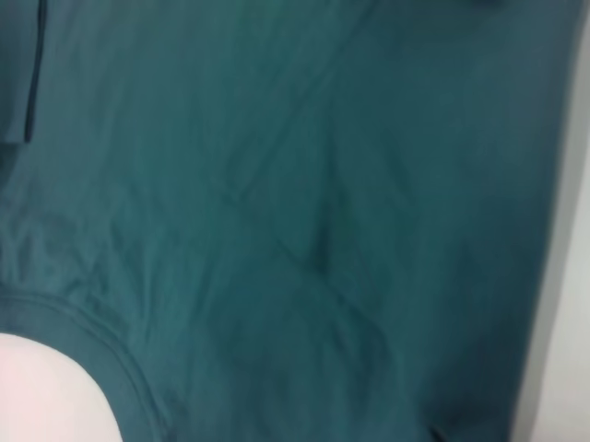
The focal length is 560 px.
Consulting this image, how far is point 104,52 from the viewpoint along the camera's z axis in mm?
349

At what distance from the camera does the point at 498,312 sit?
20.3 centimetres

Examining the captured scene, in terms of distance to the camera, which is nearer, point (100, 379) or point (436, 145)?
point (436, 145)

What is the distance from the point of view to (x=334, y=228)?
24.0 cm

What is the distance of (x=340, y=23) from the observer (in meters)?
0.255

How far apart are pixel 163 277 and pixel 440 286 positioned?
147mm

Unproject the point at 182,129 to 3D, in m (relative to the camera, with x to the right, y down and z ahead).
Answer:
(-0.063, -0.051, 0.301)

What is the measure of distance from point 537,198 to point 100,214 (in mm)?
237

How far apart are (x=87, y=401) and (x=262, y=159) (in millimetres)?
171

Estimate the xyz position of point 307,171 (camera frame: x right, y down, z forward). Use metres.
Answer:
(0.003, -0.023, 0.252)

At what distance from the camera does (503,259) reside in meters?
0.203

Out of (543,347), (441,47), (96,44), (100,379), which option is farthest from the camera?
(96,44)

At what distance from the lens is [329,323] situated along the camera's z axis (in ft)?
0.771

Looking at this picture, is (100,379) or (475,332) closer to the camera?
(475,332)

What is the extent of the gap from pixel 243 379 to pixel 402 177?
116 millimetres

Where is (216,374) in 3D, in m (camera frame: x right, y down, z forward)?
(-0.040, 0.071, 0.263)

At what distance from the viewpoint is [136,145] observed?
31.9 centimetres

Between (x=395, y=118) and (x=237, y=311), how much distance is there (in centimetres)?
11.3

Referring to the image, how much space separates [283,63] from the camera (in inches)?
10.62

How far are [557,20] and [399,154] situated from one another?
0.240 ft

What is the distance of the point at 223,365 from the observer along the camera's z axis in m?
0.262

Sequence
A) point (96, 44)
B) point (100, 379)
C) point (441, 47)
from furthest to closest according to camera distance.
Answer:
1. point (96, 44)
2. point (100, 379)
3. point (441, 47)

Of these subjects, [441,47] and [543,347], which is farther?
[441,47]
